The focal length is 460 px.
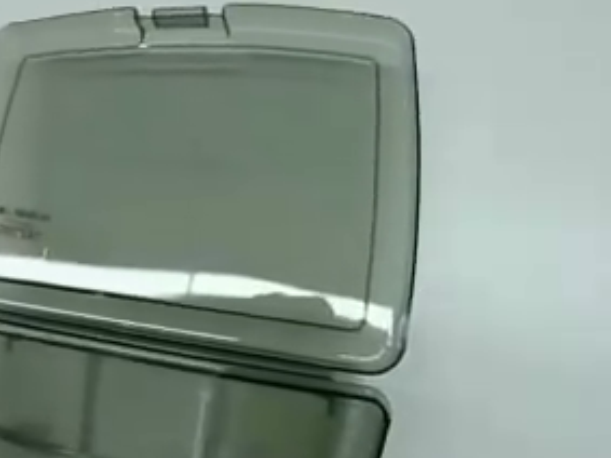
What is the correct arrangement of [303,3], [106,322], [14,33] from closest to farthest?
[106,322]
[14,33]
[303,3]

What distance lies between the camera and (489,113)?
0.17 metres

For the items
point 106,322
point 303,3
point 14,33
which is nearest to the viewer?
point 106,322

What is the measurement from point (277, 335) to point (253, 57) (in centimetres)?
9.3

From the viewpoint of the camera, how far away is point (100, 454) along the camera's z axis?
0.493ft

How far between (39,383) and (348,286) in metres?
0.13

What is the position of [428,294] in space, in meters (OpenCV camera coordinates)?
(0.046, 0.022, 0.163)

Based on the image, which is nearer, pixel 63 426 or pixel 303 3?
pixel 63 426

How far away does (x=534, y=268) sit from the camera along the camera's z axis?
0.17 metres

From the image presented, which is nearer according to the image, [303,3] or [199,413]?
[199,413]

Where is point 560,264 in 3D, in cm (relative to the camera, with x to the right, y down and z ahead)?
(10.5, 0.9, 16.6)

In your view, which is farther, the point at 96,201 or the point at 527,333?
the point at 527,333

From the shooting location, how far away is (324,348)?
0.409 ft

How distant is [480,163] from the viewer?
170 millimetres

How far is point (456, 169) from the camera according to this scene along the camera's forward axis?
6.69 inches

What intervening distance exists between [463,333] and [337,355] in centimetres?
6.4

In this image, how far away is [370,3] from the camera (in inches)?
7.08

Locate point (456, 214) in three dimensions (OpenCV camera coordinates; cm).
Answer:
(5.8, -0.7, 16.8)

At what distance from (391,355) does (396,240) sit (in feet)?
0.11

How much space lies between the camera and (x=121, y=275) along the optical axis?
0.13m

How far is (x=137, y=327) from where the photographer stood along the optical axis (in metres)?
0.12

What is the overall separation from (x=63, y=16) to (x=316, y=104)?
10.1 centimetres

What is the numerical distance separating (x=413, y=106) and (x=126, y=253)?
0.10 m
